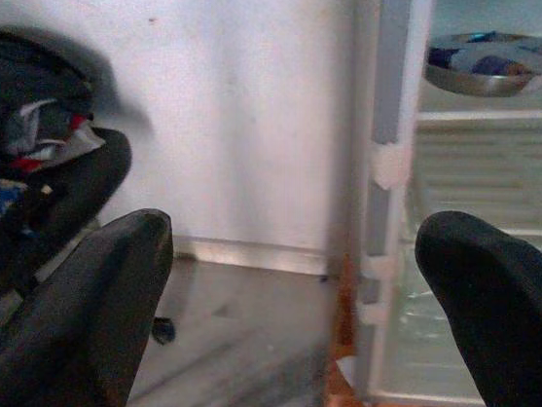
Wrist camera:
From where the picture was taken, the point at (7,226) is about 584 millimeters away.
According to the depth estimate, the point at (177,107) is 829 millimeters from the camera.
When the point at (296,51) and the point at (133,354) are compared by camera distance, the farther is the point at (296,51).
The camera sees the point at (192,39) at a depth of 732 millimeters.
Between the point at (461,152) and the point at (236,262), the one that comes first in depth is the point at (461,152).
